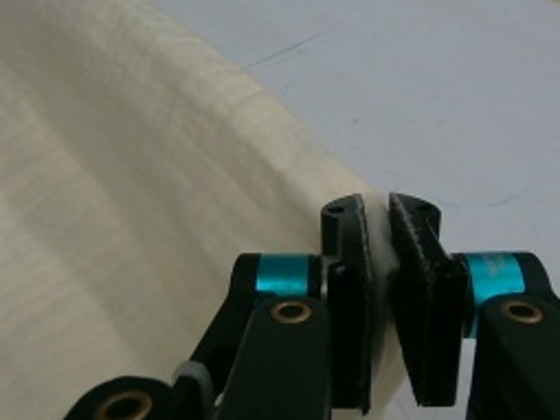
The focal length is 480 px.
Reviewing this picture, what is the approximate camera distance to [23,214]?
17.6 centimetres

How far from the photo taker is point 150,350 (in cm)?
13.4

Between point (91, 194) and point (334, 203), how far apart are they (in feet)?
0.37

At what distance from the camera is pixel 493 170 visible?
19.8 cm

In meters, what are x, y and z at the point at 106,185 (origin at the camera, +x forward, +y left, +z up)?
(0.178, 0.062, 0.009)

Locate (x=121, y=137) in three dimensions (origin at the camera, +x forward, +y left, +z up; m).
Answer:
(0.167, 0.053, 0.024)

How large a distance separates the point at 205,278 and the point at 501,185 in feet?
0.42

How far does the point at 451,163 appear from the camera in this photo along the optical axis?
20.0cm

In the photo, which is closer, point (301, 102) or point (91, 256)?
point (91, 256)

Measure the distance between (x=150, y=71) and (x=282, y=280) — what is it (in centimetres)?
9.1

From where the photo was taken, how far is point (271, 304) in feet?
0.23

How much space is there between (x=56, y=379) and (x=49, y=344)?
0.038 ft

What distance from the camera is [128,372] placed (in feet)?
0.42

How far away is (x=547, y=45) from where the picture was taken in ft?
0.86

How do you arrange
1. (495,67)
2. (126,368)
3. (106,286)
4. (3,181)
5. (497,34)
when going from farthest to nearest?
(497,34), (495,67), (3,181), (106,286), (126,368)

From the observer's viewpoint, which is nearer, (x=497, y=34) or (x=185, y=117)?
(x=185, y=117)

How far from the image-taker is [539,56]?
0.837 feet
